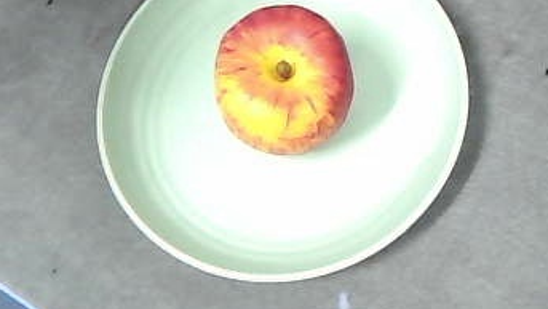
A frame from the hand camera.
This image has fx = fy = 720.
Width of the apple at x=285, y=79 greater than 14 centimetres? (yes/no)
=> no
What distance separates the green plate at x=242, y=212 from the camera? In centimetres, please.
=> about 39.1 centimetres
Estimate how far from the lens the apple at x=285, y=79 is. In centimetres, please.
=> about 34.9 centimetres
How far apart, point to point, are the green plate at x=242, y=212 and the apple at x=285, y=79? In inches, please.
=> about 3.2 inches
